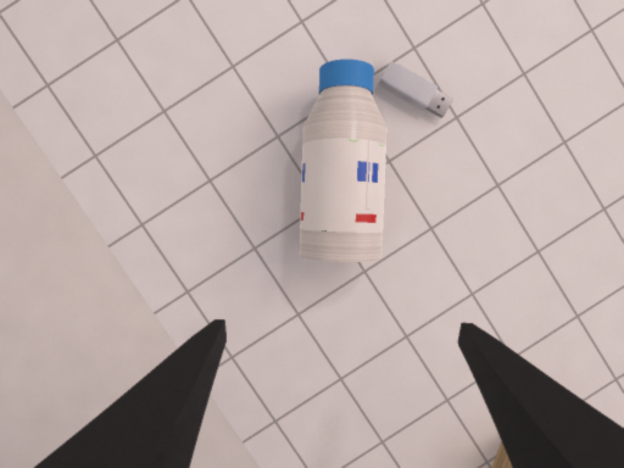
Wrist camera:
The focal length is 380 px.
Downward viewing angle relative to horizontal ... 87 degrees
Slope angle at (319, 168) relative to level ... 38 degrees
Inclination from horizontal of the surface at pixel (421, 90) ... 0 degrees
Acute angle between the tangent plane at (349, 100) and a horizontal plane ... 27 degrees
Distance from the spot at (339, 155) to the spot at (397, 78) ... 7.3 cm
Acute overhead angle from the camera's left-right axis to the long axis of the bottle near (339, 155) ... 88 degrees
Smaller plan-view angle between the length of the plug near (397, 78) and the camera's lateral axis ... 29 degrees
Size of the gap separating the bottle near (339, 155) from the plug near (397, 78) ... 1.2 cm
